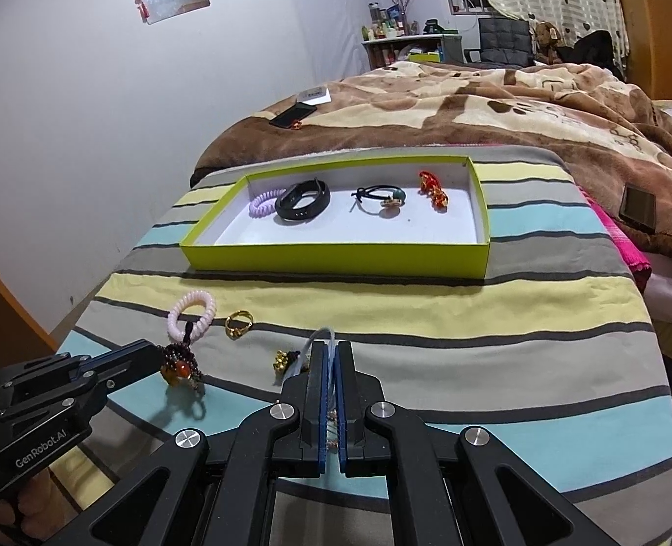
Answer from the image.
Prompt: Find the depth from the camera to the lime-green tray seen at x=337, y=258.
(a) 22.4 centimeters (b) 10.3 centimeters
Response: a

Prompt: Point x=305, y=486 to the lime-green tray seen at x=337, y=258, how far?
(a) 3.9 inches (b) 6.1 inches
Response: b

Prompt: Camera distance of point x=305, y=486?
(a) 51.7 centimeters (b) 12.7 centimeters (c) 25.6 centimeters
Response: b

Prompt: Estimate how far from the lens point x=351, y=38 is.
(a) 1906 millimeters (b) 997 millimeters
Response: a

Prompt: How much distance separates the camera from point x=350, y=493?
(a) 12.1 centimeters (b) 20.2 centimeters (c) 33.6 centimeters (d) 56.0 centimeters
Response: a

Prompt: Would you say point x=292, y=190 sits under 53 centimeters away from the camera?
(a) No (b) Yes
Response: b

